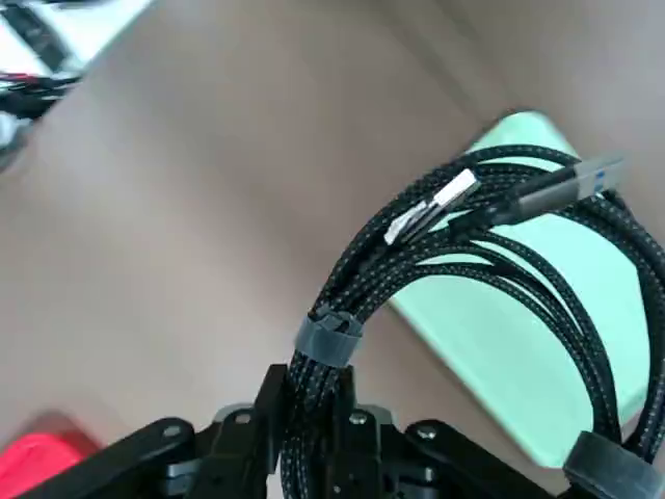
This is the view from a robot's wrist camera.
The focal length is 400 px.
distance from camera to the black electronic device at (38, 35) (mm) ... 453
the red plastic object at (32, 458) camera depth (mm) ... 492
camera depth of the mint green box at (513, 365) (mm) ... 488
